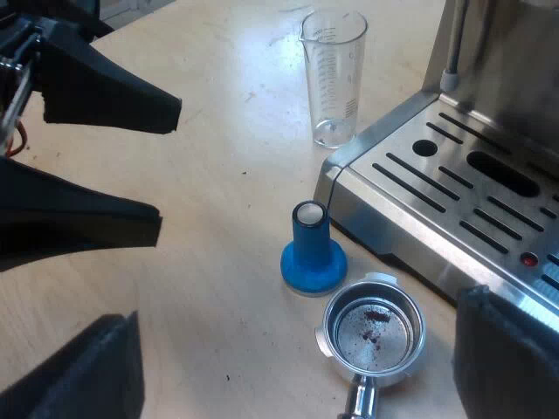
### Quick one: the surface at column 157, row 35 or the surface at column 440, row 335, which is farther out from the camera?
surface at column 157, row 35

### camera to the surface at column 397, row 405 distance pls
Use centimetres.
35

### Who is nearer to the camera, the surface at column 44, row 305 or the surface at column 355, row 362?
surface at column 355, row 362

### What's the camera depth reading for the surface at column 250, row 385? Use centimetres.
36

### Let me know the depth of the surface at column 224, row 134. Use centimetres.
52

